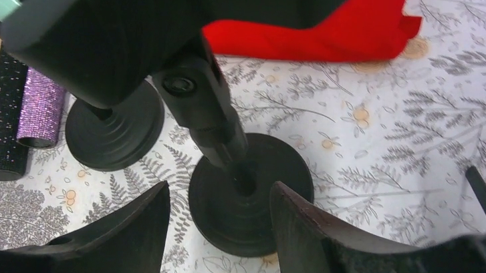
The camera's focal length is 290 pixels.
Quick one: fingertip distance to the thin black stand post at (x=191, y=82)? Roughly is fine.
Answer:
About 3 inches
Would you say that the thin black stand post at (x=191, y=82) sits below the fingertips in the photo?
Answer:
No
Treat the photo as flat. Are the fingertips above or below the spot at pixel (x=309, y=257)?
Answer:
Above
